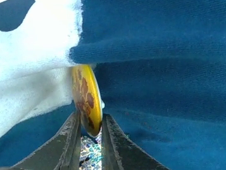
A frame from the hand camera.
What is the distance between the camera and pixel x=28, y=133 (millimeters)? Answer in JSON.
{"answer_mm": 172}
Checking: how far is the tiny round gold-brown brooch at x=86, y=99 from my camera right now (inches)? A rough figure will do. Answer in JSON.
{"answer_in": 6}
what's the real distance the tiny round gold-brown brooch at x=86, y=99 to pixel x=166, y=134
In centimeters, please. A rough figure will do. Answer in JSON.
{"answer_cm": 5}
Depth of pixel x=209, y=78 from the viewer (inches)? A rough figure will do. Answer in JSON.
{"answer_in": 6}
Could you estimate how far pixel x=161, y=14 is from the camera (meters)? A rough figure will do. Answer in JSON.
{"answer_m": 0.14}
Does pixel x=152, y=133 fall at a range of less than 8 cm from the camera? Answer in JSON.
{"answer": false}
